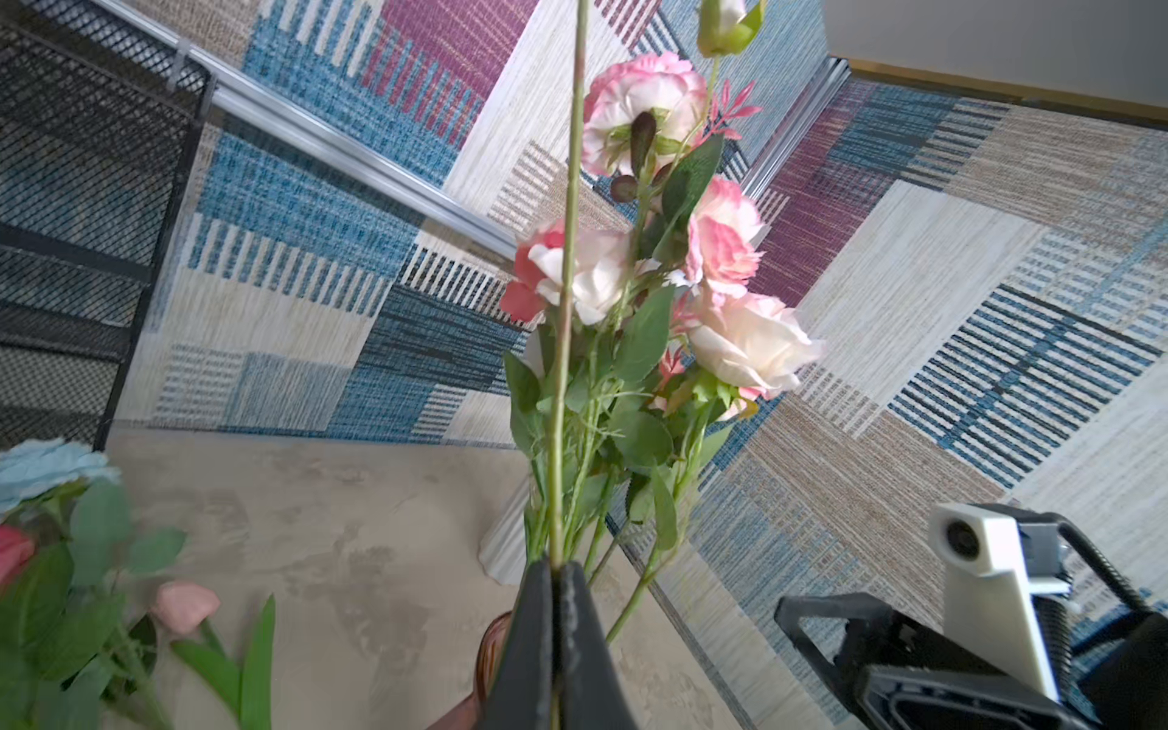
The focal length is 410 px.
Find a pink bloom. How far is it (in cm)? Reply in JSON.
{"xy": [184, 601], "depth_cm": 34.4}
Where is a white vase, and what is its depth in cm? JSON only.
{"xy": [505, 545], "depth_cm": 57.8}
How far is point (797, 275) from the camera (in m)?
0.749
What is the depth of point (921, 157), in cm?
64.8
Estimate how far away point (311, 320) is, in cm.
53.2
